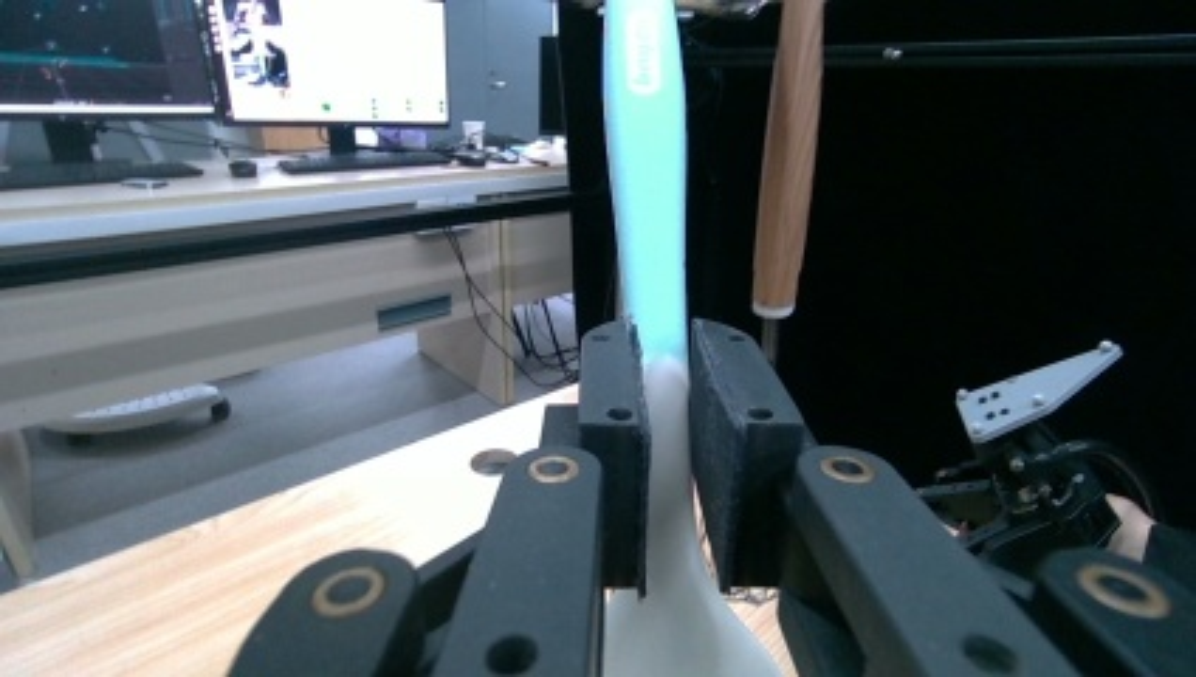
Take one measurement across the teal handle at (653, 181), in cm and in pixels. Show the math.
True size ~ 1.4 cm
Edge pixels: (611, 182), (684, 181)
Size in pixels = sqrt((684 - 611)**2 + (182 - 181)**2) = 73 px
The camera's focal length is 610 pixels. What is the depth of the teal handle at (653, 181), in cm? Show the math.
Distance = focal length * true size / size in pixels = 610 * 1.4 / 73 = 11.7 cm
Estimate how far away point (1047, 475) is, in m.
0.315
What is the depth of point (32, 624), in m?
0.424
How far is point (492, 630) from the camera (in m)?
0.049
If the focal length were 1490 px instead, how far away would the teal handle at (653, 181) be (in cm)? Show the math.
Distance = focal length * true size / size in pixels = 1490 * 1.4 / 73 = 28.6 cm
